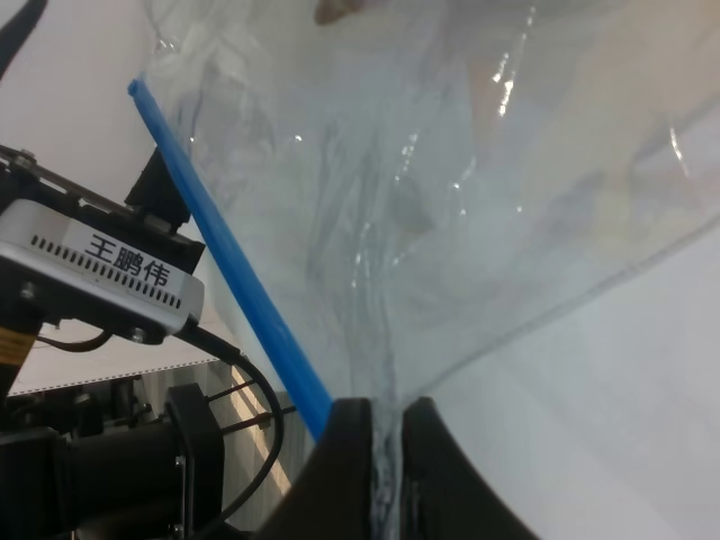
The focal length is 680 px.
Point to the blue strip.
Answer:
(231, 253)

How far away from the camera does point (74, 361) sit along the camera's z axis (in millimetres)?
1473

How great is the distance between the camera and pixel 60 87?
2.484ft

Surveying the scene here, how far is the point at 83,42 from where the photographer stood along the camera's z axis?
2.403 feet

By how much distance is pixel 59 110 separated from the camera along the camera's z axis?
77.6 centimetres

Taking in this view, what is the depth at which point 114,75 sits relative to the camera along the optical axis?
2.525ft

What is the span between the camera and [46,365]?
4.739 feet

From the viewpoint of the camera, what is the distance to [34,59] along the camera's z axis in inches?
28.55

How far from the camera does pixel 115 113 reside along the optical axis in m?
0.80
